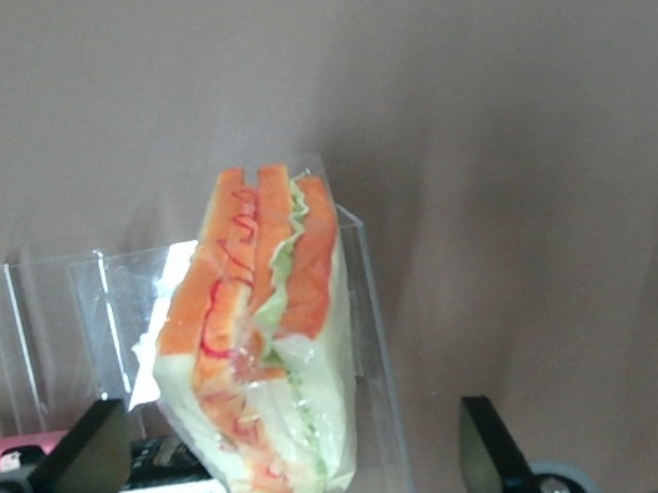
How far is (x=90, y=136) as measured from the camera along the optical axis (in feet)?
1.274

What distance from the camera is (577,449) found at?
43.0cm

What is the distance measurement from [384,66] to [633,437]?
0.332 meters

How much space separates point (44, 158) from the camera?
1.278 feet

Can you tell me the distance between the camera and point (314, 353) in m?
0.160

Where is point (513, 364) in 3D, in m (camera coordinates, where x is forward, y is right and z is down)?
(0.420, 0.135, 0.086)

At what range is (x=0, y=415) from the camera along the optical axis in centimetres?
41.4

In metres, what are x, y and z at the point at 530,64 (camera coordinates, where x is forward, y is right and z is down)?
(0.389, 0.142, -0.129)

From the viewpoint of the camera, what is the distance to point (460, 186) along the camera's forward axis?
0.400 m

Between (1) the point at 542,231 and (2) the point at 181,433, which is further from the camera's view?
(1) the point at 542,231

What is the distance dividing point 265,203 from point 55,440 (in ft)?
0.810

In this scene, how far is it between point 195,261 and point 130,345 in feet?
0.792

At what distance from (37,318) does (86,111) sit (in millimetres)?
150

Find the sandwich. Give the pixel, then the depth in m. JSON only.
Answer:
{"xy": [253, 327], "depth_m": 0.164}

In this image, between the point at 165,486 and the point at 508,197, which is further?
the point at 508,197

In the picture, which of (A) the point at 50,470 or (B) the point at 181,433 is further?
(B) the point at 181,433

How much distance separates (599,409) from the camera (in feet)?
1.399

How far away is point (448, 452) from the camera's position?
1.403ft
